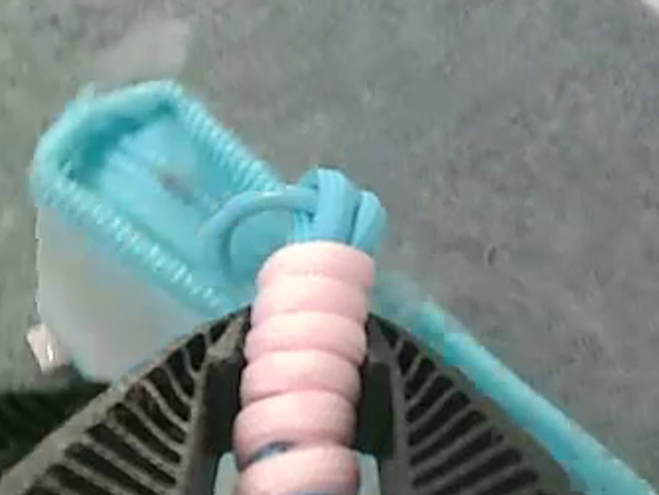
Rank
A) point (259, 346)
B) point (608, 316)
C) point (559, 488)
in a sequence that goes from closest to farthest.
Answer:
1. point (559, 488)
2. point (259, 346)
3. point (608, 316)

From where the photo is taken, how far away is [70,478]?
0.316 ft

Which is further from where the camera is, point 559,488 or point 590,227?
point 590,227

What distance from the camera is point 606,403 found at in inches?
14.29

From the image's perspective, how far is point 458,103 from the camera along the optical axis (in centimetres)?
40.9

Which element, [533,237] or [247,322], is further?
[533,237]

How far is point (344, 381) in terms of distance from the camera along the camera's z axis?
12.1 centimetres

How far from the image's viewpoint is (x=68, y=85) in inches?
15.29

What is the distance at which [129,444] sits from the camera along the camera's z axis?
102mm

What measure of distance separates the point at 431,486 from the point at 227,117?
0.313m

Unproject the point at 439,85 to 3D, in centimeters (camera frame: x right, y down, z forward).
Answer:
(5.1, -7.6, 41.2)

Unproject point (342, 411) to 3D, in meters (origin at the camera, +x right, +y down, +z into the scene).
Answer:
(0.002, 0.021, 0.119)

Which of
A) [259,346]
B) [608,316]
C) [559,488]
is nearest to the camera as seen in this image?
[559,488]

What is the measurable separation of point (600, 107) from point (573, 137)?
2.4cm

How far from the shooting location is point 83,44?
0.397m

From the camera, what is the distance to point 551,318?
372mm

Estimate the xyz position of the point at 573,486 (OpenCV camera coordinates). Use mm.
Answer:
(26, 25, 95)

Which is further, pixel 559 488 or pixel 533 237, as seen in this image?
pixel 533 237

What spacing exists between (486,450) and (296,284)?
37 mm

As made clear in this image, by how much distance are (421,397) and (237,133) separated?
29.2 centimetres

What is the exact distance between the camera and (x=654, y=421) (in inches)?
14.30

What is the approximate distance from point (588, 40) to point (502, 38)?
0.147ft

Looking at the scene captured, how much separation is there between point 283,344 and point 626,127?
0.335 m
